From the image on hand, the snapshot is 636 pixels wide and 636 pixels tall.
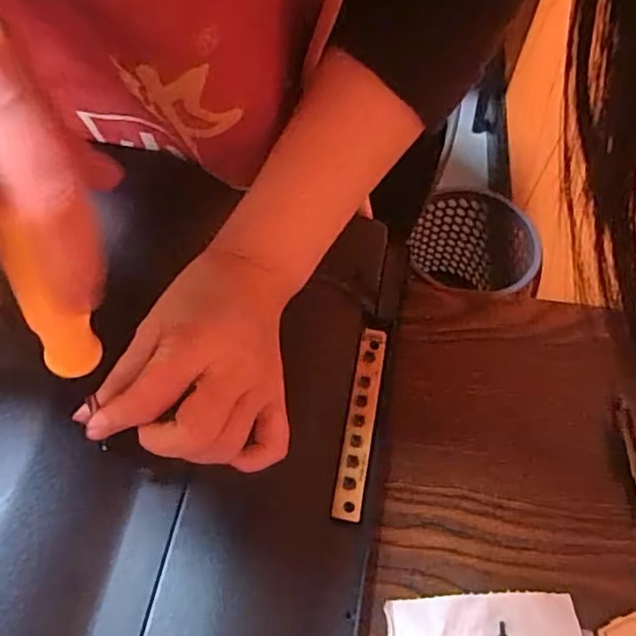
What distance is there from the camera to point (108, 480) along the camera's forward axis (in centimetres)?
29.5

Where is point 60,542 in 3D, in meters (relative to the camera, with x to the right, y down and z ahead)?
(-0.120, 0.105, 0.274)

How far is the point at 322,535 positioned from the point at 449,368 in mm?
141

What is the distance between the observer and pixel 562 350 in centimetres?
41.0

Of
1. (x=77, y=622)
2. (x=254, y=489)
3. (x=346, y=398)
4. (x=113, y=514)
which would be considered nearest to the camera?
(x=77, y=622)

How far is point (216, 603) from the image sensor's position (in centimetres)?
28.1

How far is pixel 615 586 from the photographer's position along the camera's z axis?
31.9cm

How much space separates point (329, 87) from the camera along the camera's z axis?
0.292 metres

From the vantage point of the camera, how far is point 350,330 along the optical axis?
38.6 cm

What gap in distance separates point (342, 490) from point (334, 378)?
0.069 metres

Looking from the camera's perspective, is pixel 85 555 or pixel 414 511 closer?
pixel 85 555

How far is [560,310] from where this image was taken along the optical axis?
419 millimetres

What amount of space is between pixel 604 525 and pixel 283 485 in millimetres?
182

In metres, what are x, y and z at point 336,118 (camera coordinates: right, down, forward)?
(0.008, -0.090, 0.293)

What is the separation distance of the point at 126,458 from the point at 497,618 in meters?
0.209

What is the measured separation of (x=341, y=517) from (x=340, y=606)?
1.82 inches

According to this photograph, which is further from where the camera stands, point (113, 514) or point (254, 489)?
point (254, 489)

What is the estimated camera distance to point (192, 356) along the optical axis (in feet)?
0.825

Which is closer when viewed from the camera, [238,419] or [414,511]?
[238,419]

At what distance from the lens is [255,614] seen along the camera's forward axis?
0.935ft

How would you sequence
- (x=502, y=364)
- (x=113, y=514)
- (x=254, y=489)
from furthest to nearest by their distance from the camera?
1. (x=502, y=364)
2. (x=254, y=489)
3. (x=113, y=514)

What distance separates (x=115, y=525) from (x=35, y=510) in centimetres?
3.7

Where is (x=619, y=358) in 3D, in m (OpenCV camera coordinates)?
(0.196, 0.027, 0.402)
